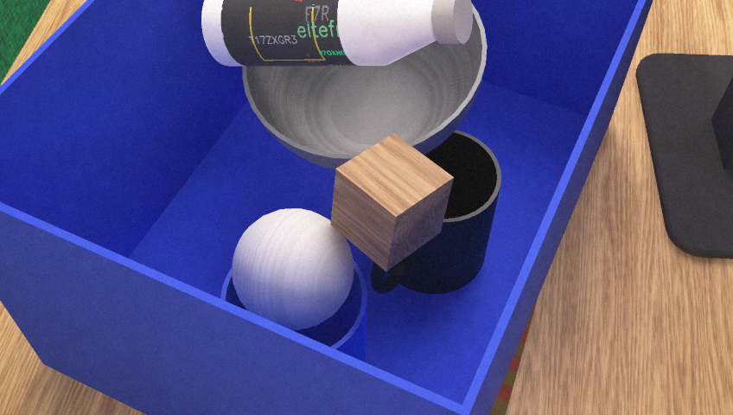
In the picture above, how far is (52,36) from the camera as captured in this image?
1.610ft

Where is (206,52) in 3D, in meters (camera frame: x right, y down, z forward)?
(-0.123, -0.119, 0.656)

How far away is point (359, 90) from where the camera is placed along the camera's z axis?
0.627 meters

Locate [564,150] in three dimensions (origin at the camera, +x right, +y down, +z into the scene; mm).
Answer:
(167, -48, 726)

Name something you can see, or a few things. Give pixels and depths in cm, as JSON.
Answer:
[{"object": "ball", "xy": [292, 268], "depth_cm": 47.4}]

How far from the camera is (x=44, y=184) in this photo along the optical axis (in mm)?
529

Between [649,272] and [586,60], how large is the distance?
18.1 cm

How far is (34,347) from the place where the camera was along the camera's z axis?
0.586 meters

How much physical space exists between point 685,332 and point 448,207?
0.200 m

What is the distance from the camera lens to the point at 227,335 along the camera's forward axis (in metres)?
0.409

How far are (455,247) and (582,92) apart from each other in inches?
8.77

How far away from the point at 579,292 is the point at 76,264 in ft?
1.243

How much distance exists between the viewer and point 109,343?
50.3cm

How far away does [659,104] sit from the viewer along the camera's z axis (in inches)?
29.47

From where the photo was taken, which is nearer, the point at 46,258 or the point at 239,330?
the point at 239,330

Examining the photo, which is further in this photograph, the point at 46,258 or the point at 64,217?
the point at 64,217

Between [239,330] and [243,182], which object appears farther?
[243,182]

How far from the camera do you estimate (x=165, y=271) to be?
65.2cm
